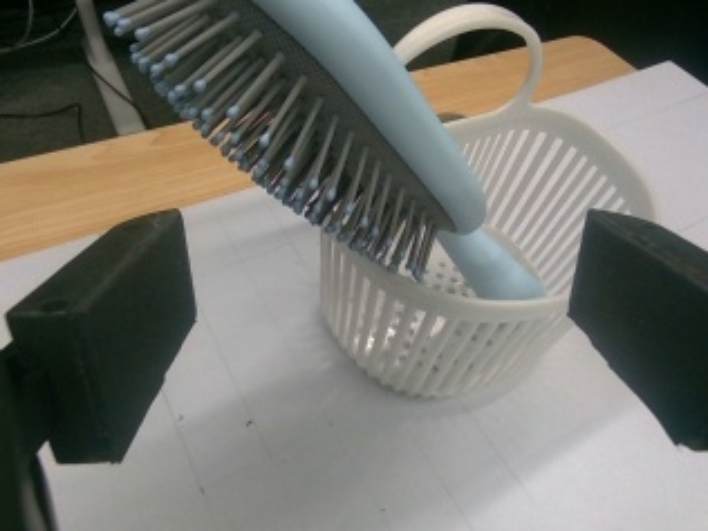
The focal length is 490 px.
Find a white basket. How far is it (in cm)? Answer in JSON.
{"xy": [440, 341], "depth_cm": 18.2}
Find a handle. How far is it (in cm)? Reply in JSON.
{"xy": [446, 30], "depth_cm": 16.7}
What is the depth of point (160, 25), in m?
0.09
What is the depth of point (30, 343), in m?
0.07
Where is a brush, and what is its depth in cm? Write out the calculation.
Pixel: (283, 77)
Opposite edges: (279, 198), (407, 69)
Apparent span = √((407 - 279)² + (198 - 69)²) = 182 px
True span ≈ 4.0 cm
Depth = focal length × true span / apparent span = 490 × 4.0 / 182 = 10.8 cm
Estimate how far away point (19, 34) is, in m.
1.40
